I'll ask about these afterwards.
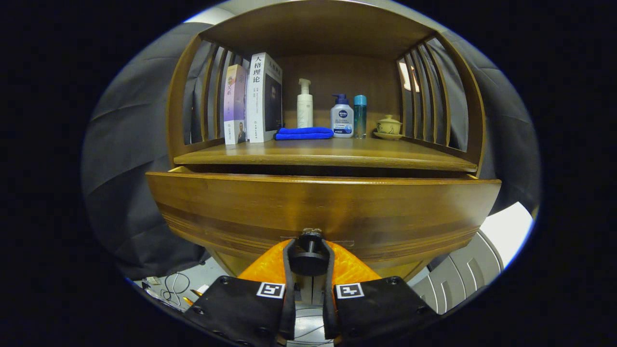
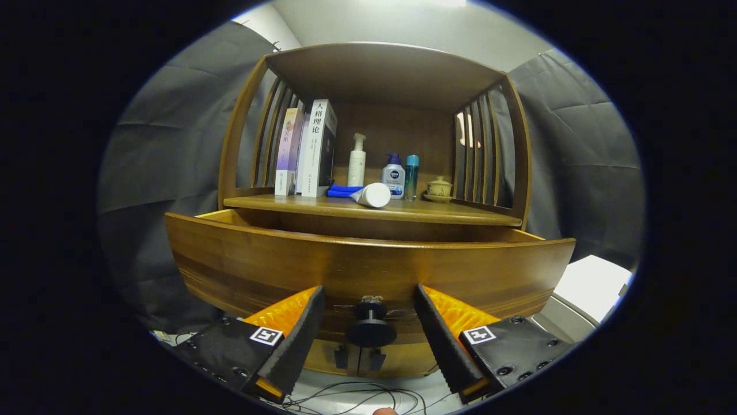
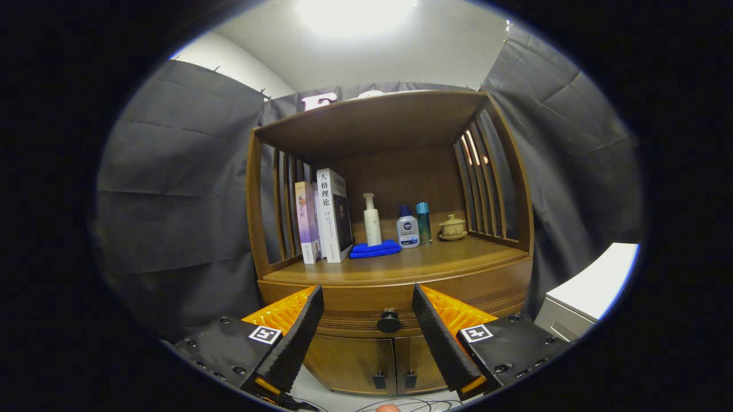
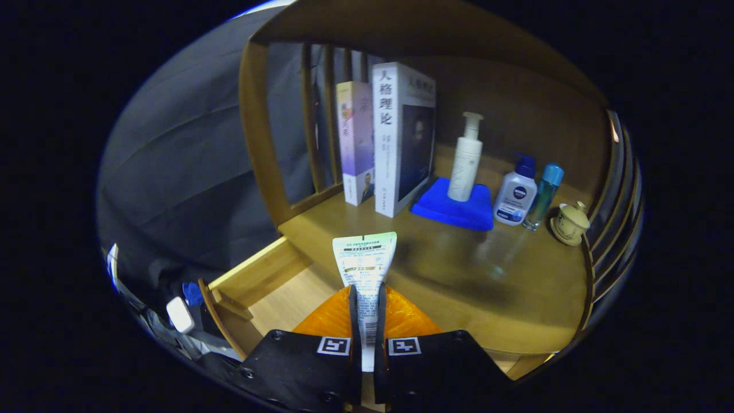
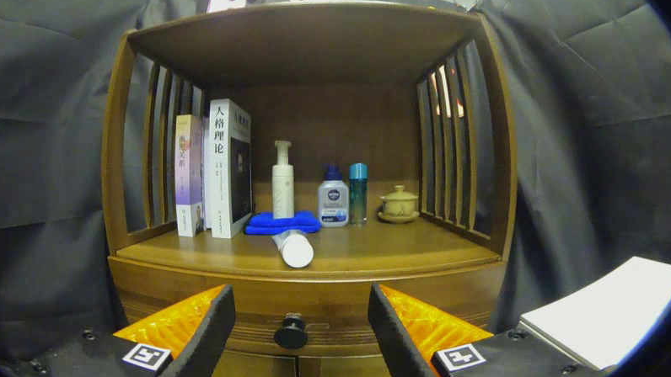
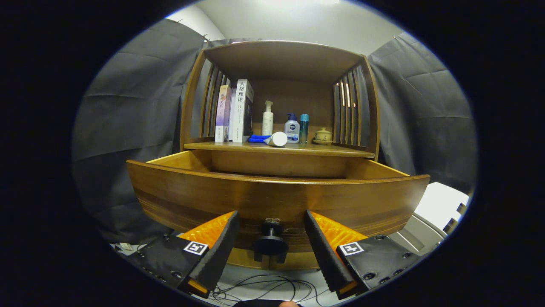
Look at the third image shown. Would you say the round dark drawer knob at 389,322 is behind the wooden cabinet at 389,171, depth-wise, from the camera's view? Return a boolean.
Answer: false
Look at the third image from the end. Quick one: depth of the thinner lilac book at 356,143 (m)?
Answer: 0.263
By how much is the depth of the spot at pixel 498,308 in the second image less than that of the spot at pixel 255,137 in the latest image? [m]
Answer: 0.341
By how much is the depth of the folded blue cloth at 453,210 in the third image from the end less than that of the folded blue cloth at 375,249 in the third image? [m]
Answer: 0.198
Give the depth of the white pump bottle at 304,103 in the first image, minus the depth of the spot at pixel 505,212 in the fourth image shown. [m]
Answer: 0.112
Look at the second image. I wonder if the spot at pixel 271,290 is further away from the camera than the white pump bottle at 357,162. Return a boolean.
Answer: false
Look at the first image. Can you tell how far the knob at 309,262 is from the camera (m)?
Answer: 0.111
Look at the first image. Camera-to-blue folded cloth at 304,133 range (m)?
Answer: 0.350
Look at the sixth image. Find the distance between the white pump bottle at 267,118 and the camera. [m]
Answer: 0.542
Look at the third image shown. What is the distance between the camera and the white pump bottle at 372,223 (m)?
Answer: 0.538
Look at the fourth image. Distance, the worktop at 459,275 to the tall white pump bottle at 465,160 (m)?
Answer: 0.201
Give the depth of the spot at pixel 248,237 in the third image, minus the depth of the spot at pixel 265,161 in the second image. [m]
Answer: 0.426
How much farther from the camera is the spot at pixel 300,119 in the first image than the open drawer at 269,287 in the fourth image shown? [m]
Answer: 0.117
